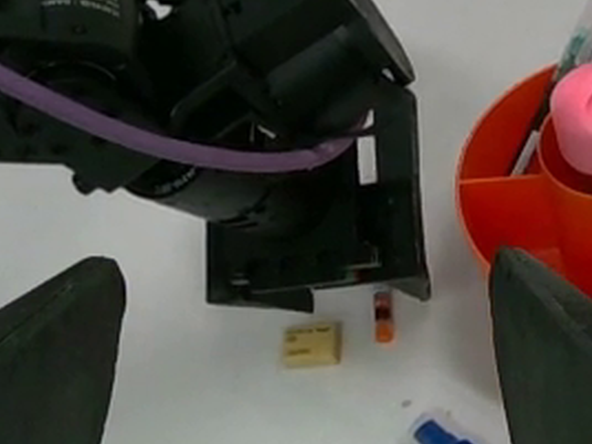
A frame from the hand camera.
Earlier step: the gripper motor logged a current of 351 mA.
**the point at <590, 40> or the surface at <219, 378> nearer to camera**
point at <590, 40>

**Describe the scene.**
Two dark gripper fingers reach in over a white surface. A bulky black device with a purple cable or band across it fills the upper left, and an orange-red container with compartments sits at the right. Small items, including a yellowish block and something blue, lie near the bottom.

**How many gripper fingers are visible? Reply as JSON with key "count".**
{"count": 2}

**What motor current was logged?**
351 mA

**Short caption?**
Cluttered white tabletop seen from a gripper

